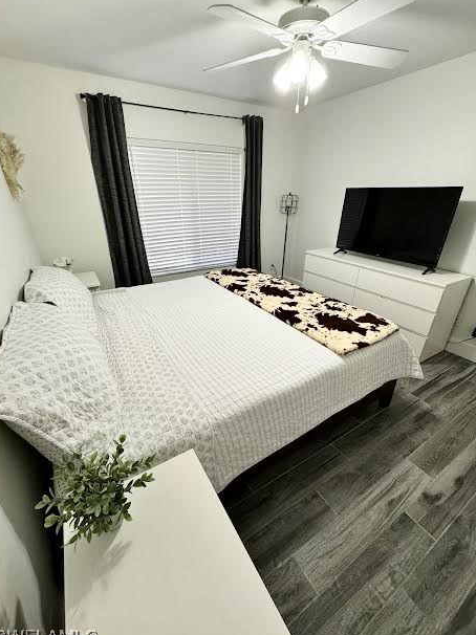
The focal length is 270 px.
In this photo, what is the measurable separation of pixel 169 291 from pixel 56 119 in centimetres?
180

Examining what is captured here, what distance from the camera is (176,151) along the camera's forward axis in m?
2.98

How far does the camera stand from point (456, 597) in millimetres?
1021

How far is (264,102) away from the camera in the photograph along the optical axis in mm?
3176

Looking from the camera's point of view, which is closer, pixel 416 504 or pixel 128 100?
pixel 416 504

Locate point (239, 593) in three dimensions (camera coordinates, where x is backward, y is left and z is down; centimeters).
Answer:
(-59, 0, 61)

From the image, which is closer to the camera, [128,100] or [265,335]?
[265,335]

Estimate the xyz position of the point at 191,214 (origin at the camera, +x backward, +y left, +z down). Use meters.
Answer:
(-3.27, 0.56, -1.23)

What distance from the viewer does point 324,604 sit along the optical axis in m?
1.02

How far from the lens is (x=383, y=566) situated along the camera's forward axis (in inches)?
43.8

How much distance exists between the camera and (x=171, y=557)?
0.65 meters

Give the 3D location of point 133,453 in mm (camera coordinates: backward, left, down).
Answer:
(-941, 363, 473)

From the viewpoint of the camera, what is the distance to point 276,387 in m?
1.26

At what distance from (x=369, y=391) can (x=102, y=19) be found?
275 centimetres

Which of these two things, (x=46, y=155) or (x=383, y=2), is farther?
(x=46, y=155)

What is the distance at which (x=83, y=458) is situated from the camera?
2.90 ft

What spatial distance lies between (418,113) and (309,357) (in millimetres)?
2654

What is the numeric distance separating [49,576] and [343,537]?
3.86ft

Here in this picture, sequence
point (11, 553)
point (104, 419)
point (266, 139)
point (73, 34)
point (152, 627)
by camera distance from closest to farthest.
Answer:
1. point (152, 627)
2. point (11, 553)
3. point (104, 419)
4. point (73, 34)
5. point (266, 139)

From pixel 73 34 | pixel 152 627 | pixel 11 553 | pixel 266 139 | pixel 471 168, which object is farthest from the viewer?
pixel 266 139

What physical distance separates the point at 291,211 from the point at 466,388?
2.97 metres

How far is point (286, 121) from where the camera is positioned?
352cm

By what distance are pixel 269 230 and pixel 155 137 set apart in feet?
5.95
